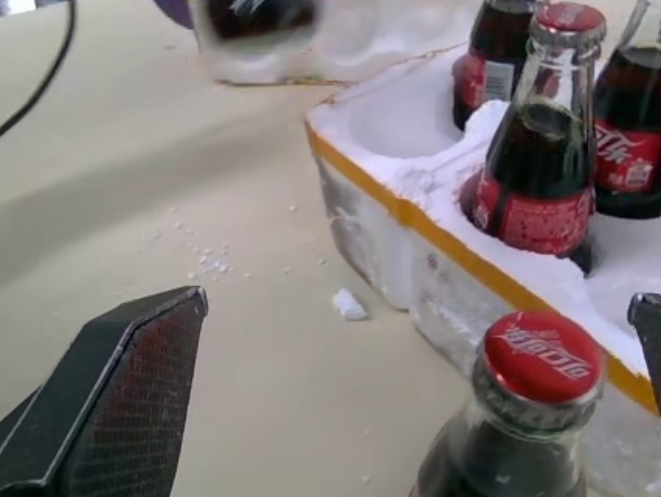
> is the spot at x=399, y=225 nearer to camera compared to the spot at x=576, y=396
no
> From where this photo was taken, how far away is the spot at x=346, y=196?
around 33.4 centimetres
> Give me the range from the camera to the spot at x=362, y=215.
around 32.7 centimetres
> Distance of the spot at x=469, y=188 from the lens?
around 29.3 centimetres
